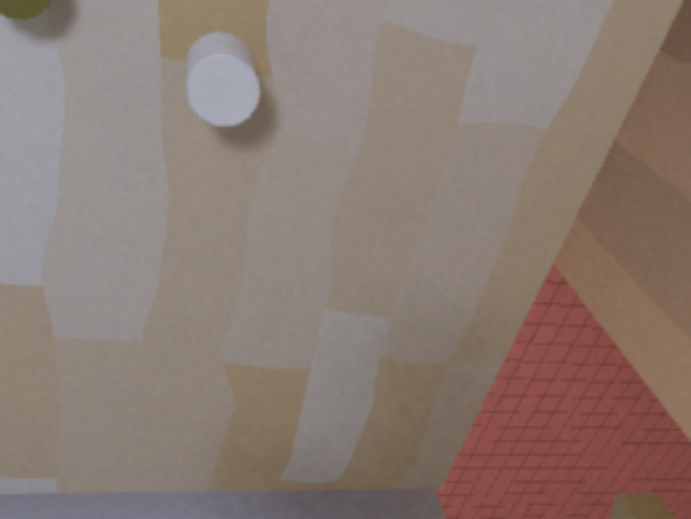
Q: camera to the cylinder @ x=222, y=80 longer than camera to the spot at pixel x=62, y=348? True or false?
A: false
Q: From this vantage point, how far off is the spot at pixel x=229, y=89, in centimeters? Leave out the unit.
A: 23.5
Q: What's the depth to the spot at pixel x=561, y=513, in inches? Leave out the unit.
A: 78.7
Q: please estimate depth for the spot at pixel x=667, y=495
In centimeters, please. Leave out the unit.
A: 205.6
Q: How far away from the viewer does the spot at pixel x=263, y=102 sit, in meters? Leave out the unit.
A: 0.270
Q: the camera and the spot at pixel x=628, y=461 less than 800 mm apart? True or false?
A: false
